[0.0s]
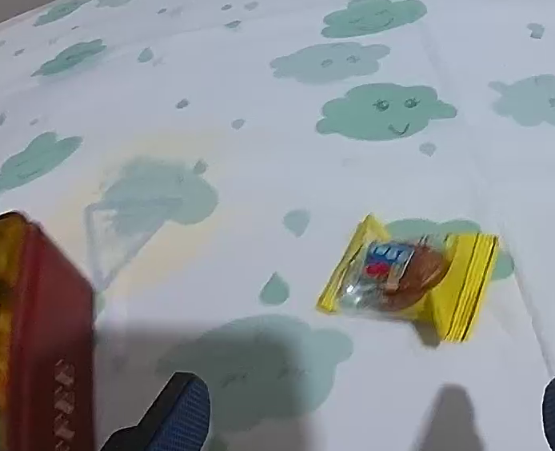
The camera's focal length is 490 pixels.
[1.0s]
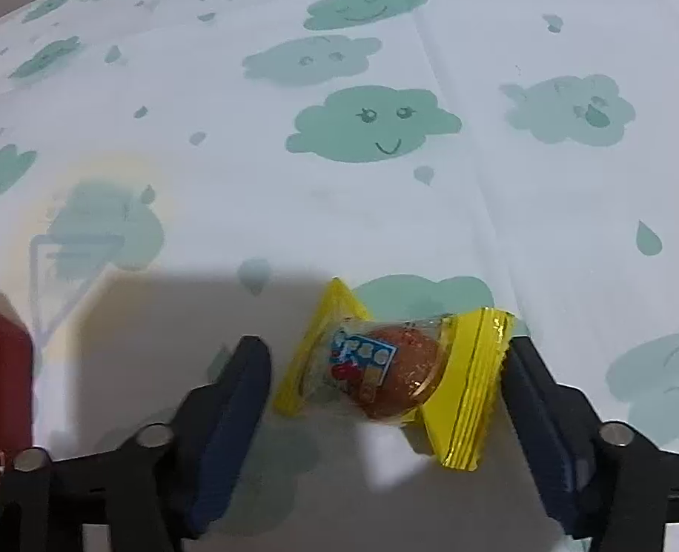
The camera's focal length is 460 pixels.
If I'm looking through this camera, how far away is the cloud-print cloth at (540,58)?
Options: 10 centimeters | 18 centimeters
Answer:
18 centimeters
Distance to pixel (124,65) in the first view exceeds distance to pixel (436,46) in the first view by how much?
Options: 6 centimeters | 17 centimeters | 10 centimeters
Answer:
6 centimeters
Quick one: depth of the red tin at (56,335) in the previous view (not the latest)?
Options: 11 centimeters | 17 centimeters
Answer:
17 centimeters
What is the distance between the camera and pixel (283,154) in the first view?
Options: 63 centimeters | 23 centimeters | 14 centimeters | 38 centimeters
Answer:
23 centimeters
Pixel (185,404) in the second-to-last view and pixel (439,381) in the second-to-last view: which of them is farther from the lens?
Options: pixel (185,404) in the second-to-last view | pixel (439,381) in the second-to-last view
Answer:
pixel (439,381) in the second-to-last view
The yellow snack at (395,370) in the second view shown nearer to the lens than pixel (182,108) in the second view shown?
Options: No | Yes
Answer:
Yes
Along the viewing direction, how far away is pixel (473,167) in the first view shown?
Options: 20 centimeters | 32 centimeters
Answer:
20 centimeters
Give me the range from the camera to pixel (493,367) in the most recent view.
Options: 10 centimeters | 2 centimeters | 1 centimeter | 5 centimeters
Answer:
10 centimeters
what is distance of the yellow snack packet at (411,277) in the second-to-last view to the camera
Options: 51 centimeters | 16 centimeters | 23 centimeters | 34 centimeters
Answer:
16 centimeters
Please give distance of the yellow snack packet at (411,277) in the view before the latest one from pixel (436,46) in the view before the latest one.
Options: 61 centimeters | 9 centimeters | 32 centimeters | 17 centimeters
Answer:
17 centimeters
